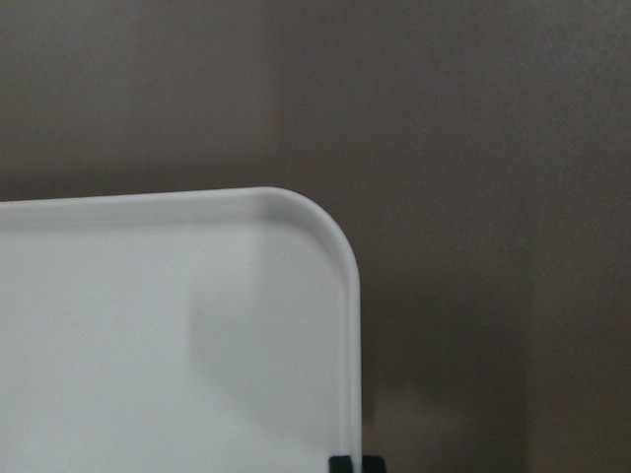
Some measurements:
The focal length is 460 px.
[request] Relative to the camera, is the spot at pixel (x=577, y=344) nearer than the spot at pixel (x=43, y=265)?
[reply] Yes
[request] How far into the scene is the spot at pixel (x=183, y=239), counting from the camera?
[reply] Estimated at 18.5 cm.
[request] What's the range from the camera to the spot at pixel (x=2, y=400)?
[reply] About 19.1 cm from the camera.
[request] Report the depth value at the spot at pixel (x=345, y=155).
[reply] About 19.2 cm.
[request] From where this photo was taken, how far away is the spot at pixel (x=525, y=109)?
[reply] It's roughly 17.1 cm from the lens.
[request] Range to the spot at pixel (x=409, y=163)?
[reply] Looks like 18.4 cm.
